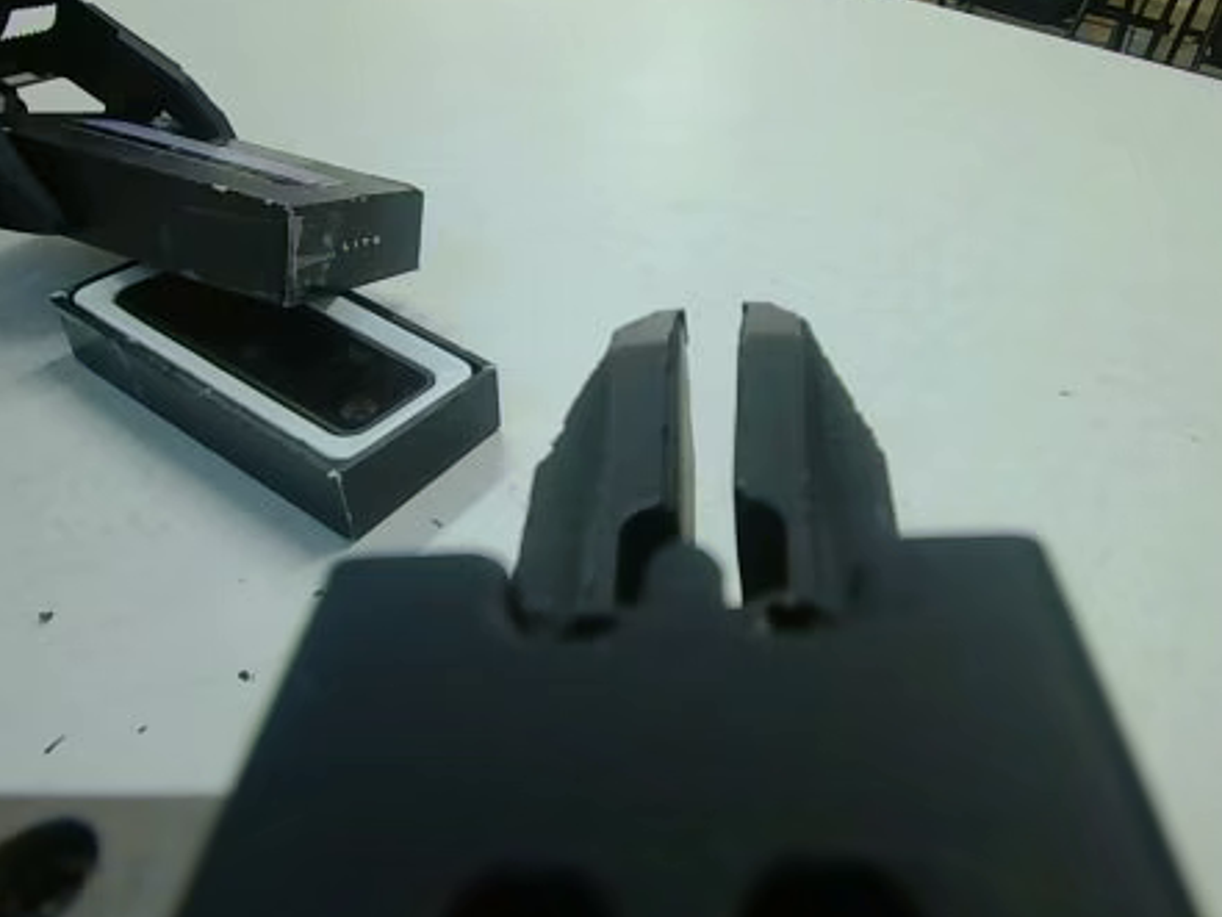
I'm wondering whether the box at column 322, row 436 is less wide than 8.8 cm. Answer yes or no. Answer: Yes
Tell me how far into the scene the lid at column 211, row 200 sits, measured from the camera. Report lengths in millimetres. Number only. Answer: 198
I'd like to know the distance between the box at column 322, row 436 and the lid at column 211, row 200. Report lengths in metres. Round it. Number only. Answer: 0.07
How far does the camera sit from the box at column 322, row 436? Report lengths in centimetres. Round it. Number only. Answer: 18
